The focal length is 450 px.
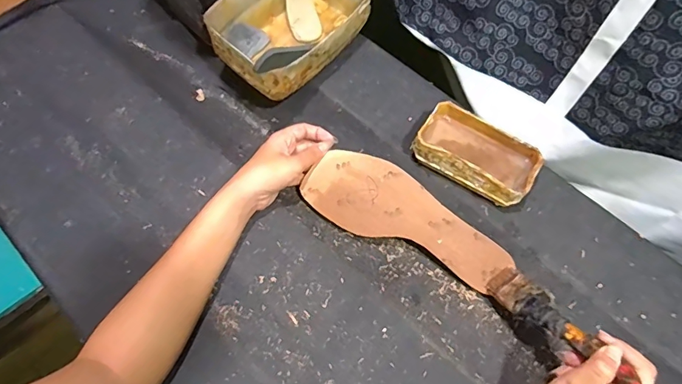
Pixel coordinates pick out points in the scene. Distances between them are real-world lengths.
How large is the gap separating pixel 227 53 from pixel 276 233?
20.6 centimetres

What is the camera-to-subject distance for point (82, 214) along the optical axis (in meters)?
0.48

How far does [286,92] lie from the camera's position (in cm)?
51.4

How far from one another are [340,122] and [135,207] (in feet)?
0.82

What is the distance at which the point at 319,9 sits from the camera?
58.5cm

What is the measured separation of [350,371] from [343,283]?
0.08 meters

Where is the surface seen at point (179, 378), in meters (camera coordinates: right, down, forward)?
(-0.148, 0.172, 0.413)

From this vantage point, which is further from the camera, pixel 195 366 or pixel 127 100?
pixel 127 100

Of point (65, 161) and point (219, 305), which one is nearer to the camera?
point (219, 305)

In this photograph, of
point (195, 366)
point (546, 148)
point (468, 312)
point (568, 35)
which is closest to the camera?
point (195, 366)

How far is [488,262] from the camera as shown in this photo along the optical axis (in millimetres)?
468

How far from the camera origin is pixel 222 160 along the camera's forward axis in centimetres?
50.9

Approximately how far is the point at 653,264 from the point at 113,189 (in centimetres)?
57.8

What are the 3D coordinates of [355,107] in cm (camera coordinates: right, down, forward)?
(1.8, -10.1, 54.0)

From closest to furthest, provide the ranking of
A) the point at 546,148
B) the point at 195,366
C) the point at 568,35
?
the point at 195,366
the point at 568,35
the point at 546,148

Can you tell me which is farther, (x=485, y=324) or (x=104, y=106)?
(x=104, y=106)

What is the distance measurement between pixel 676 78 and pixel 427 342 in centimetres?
37.9

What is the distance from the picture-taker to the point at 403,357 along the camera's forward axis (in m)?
0.43

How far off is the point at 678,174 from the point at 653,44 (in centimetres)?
21.5

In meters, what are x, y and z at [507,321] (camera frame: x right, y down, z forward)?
(0.171, 0.133, 0.463)

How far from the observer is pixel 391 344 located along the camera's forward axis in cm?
43.0

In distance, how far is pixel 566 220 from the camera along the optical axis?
1.581ft

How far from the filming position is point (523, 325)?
467 millimetres
